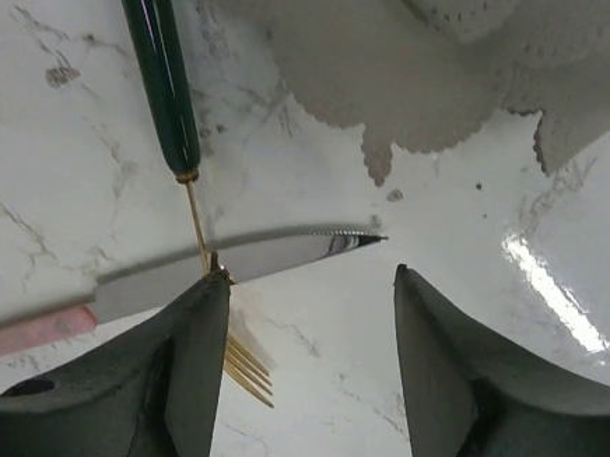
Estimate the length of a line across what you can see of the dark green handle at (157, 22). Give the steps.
Actual span ≈ 1.1 cm
Edges: (130, 30), (173, 19)
Apparent span = √((173 - 130)² + (30 - 19)²) = 44 px
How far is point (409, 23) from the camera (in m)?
0.139
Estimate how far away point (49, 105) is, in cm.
16.9
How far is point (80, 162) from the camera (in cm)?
18.1
